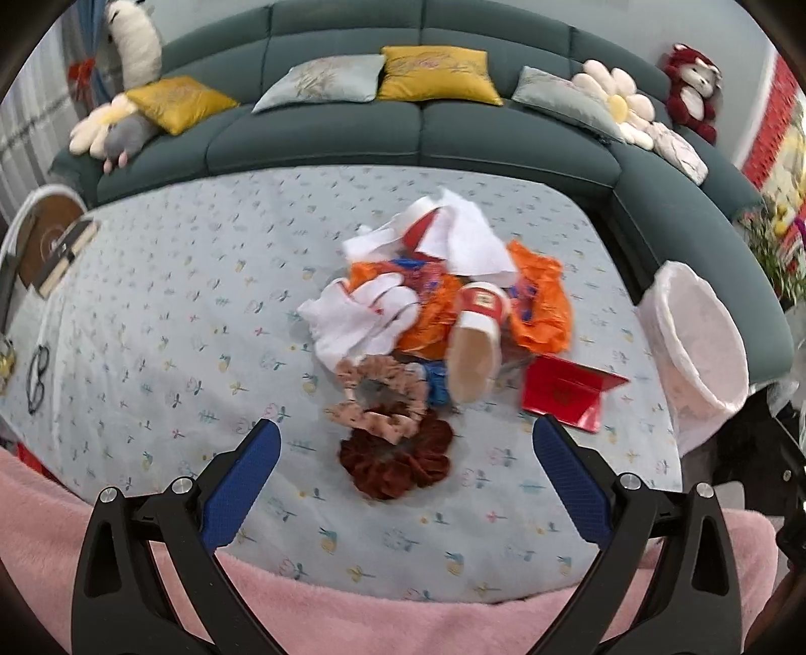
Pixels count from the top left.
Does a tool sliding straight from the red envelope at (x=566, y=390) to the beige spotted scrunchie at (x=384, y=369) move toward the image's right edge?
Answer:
no
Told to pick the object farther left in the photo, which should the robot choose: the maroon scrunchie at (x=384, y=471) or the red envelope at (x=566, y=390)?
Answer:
the maroon scrunchie
